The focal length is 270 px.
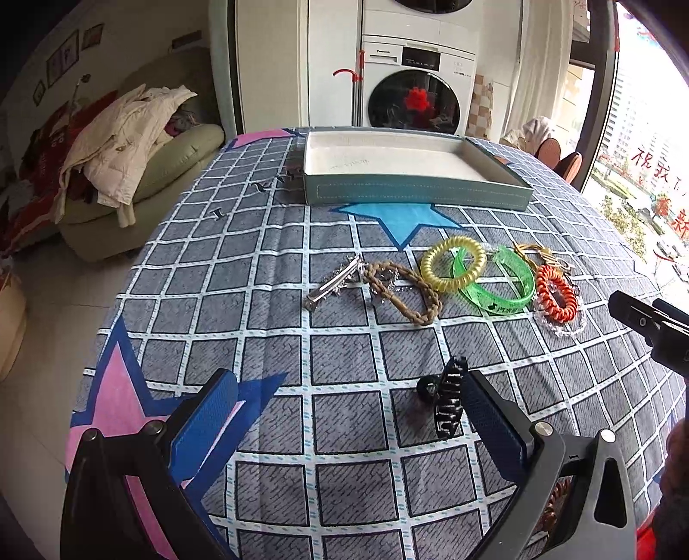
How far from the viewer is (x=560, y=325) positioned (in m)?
0.17

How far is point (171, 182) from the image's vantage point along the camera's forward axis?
2.534 feet

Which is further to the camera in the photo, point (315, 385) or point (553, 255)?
point (553, 255)

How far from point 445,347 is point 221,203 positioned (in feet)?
0.95

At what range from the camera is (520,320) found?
17.6 cm

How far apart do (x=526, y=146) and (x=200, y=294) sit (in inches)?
52.02

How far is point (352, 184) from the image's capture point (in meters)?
0.25

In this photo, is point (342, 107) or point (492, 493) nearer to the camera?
point (492, 493)

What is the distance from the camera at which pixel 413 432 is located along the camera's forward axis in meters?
0.13

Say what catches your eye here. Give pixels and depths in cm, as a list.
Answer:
- washing machine [413,99]: 106.8 cm
- grey-green tray [413,191]: 26.7 cm

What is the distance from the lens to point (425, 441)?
0.12 meters

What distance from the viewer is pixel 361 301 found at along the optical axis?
18.4 centimetres

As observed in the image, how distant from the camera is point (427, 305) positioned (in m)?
0.18

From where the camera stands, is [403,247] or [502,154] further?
[502,154]

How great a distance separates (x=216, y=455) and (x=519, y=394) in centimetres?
18.4

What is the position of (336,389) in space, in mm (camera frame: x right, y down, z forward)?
(-6, 53, 142)

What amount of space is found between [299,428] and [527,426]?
0.356 ft

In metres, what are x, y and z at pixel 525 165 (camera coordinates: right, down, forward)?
(0.406, -0.295, 0.455)
